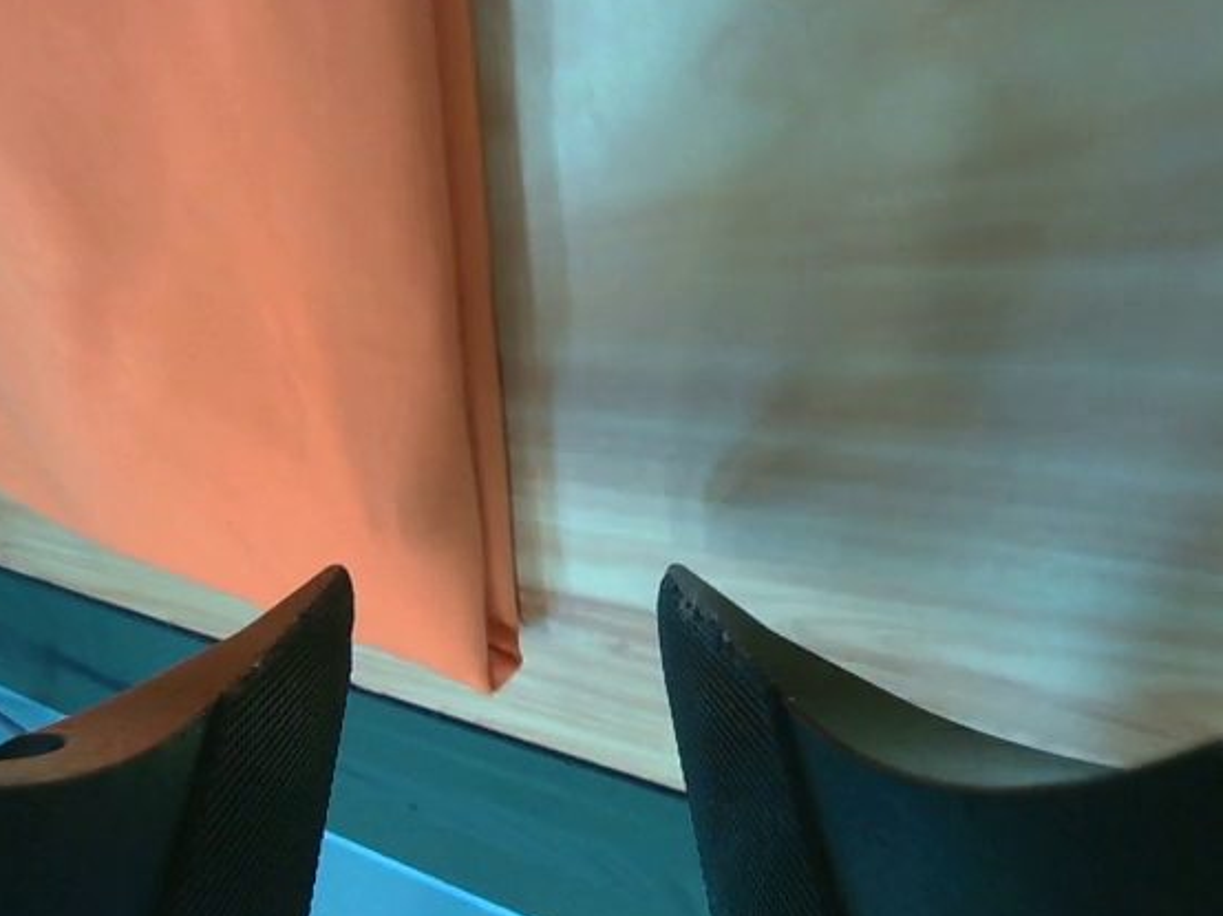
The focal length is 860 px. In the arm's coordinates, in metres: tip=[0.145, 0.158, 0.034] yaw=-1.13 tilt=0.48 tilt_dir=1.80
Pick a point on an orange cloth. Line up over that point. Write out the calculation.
Orange cloth: at (153, 246)
Where the gripper would land: (564, 493)
Error right in the picture ≈ -0.079 m
Error up in the picture ≈ 0.038 m
Picture right, in the arm's axes = (cos(yaw), sin(yaw)) = (cos(-1.13), sin(-1.13)) = (0.427, -0.904)
Picture up, in the arm's axes = (-sin(yaw), cos(yaw)) = (0.904, 0.427)
Move = error right × picture right + error up × picture up = -0.079 × (0.427, -0.904) + 0.038 × (0.904, 0.427) = (0.001, 0.088) m
Target = tip + move = (0.145, 0.158) + (0.001, 0.088) = (0.146, 0.246) m
Length of the move = √(0.001² + 0.088²) = 0.088 m
Lined up to begin with (within 0.02 m)? 0.088 ≥ 0.02, so no
